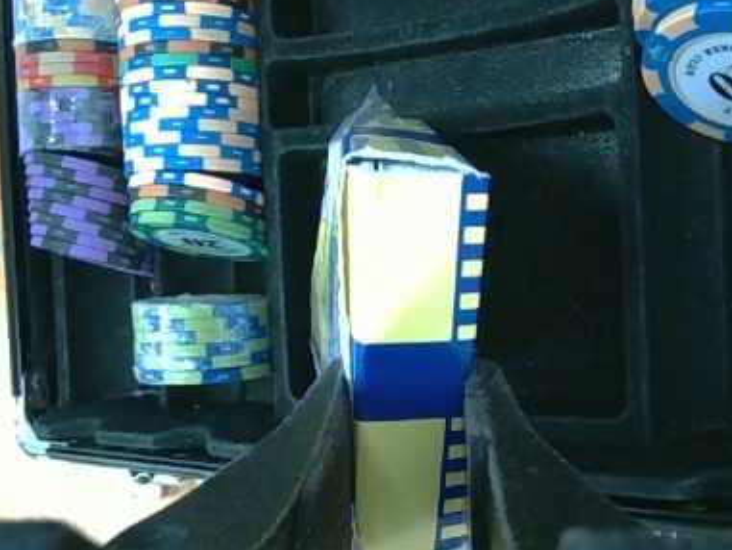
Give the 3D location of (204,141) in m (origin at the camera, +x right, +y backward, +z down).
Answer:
(-0.041, -0.220, -0.035)

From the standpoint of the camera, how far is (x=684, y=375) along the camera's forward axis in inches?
7.03

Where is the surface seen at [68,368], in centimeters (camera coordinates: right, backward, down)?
(-9.5, -27.9, 3.0)

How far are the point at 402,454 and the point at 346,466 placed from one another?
1.2cm

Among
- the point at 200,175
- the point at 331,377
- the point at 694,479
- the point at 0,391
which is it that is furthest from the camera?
the point at 0,391

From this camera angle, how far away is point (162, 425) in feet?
0.783

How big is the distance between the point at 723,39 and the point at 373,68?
103 millimetres

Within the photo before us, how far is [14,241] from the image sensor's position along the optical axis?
27.3 cm

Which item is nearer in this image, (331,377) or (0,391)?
(331,377)

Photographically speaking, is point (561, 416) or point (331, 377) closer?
point (331, 377)

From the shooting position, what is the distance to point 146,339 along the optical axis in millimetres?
225

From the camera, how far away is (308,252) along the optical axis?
234mm

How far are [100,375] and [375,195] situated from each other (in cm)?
18.5

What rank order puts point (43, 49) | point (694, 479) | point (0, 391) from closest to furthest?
point (694, 479) → point (43, 49) → point (0, 391)

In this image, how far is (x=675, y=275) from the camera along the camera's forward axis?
0.177 metres

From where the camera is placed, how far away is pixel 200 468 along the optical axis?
0.752ft

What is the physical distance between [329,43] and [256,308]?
7.4 cm

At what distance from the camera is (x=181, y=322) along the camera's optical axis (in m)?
0.220

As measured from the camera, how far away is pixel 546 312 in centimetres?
20.5

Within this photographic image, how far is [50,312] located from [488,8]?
172 millimetres

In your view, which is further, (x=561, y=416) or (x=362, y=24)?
(x=362, y=24)

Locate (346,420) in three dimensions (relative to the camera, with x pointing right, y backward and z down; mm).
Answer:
(-2, -125, 22)

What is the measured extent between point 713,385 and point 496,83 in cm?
9.1
